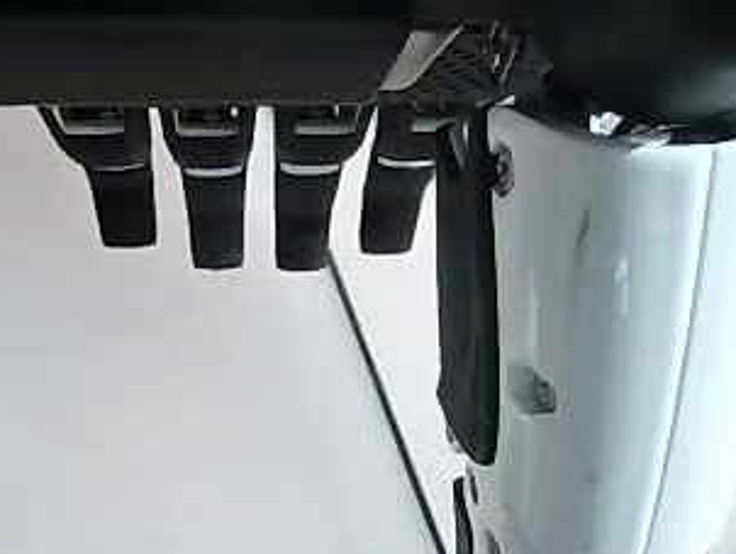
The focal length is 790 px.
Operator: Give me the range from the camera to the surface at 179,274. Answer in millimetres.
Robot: 1238 millimetres
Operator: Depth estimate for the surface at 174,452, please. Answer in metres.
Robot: 1.095 metres
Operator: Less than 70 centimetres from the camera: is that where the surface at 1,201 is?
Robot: No
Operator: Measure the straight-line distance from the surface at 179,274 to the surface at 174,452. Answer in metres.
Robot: 0.295 metres
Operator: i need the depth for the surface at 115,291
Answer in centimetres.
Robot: 107.1 centimetres
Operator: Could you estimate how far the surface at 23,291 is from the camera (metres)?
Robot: 0.898 metres
